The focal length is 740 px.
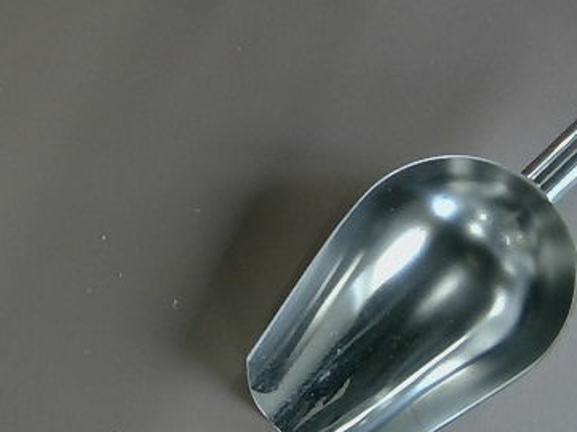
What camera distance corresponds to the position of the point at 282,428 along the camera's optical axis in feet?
1.055

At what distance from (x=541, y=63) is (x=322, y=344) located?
0.554ft

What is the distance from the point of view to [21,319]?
12.68 inches

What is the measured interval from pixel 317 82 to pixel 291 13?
0.035m

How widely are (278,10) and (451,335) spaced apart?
16.7 centimetres

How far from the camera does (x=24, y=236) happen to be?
32.6cm

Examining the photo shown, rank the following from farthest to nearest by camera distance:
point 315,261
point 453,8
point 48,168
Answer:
point 453,8 > point 48,168 > point 315,261

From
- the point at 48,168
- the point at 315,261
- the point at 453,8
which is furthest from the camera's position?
the point at 453,8

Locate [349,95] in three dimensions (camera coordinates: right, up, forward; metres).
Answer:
(0.028, 0.056, 0.345)

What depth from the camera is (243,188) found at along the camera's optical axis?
0.336 metres

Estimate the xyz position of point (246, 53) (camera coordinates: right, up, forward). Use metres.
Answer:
(-0.019, 0.075, 0.343)

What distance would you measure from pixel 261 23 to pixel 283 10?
1.2 cm

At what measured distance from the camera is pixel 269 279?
13.12 inches

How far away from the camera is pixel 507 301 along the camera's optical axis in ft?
1.028

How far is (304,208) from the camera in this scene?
1.108ft

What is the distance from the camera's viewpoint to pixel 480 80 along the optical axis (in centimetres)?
35.1

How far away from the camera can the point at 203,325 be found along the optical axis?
1.076ft

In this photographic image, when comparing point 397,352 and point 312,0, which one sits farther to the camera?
point 312,0

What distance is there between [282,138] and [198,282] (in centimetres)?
7.6

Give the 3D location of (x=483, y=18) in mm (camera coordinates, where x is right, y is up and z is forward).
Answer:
(92, 93, 354)

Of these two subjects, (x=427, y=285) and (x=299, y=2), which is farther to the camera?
(x=299, y=2)

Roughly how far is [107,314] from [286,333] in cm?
8.1

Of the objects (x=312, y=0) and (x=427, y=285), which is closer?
(x=427, y=285)
